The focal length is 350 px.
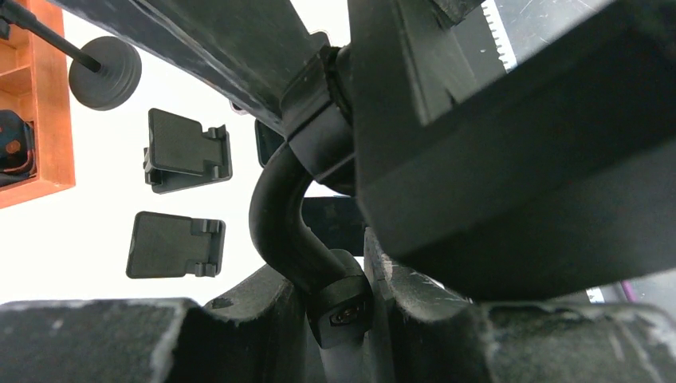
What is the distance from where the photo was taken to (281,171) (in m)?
0.076

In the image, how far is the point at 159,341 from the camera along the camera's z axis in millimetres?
32

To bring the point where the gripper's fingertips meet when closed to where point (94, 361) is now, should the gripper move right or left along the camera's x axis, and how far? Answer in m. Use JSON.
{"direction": "left", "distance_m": 0.021}

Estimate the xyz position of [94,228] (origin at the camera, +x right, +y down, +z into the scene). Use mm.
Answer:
(-343, 50, 470)

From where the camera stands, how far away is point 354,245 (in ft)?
1.284

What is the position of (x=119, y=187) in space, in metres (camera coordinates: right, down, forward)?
(-0.309, -0.008, 0.473)

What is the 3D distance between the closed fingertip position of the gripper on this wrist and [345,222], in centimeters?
24.9

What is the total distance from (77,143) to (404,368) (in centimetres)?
60.1

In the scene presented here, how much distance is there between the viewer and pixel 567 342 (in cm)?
3.2

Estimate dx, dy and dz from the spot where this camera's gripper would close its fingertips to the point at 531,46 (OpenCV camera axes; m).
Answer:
(0.220, -0.188, 0.248)

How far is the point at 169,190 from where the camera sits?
17.77 inches

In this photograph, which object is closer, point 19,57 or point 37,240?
point 37,240

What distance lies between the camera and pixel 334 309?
9.2 centimetres

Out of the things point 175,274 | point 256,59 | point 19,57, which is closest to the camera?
point 256,59

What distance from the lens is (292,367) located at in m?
0.082

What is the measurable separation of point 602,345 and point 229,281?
1.423 feet

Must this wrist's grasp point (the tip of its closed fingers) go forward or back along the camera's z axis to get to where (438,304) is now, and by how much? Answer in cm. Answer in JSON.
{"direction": "back", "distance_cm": 7.7}

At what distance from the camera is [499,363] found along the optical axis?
3.2 centimetres

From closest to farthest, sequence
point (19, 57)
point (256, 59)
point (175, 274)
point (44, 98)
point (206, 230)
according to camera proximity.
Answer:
1. point (256, 59)
2. point (175, 274)
3. point (206, 230)
4. point (44, 98)
5. point (19, 57)

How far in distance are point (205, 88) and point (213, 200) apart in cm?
15.6

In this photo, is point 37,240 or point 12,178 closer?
point 12,178

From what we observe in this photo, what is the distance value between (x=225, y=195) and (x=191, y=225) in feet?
0.189

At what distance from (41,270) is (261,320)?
591 millimetres

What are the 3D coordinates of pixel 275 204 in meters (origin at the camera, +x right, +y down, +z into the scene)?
(-0.016, 0.003, 0.080)

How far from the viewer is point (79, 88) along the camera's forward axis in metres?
0.499

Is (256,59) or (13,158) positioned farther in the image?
(13,158)

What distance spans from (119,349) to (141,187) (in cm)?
50.4
